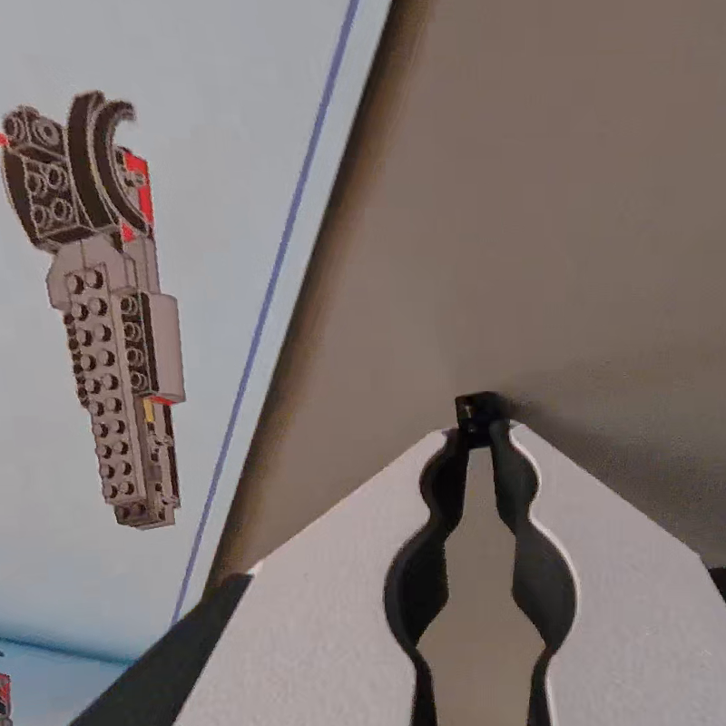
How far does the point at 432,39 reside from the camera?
0.13 meters

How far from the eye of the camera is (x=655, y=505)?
6.68 inches

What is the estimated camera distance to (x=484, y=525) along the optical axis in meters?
0.18

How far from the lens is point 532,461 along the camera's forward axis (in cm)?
11.4

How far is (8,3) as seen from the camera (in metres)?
0.13

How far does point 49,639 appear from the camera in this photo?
7.78 inches

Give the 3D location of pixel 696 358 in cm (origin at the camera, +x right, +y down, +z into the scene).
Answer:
(7.3, 0.0, 15.1)

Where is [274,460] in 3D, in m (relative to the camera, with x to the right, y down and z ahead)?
(-0.018, 0.025, 0.170)

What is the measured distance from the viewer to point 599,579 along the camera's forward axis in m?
0.09

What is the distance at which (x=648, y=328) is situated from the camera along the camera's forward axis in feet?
0.49

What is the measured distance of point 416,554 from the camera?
0.10m
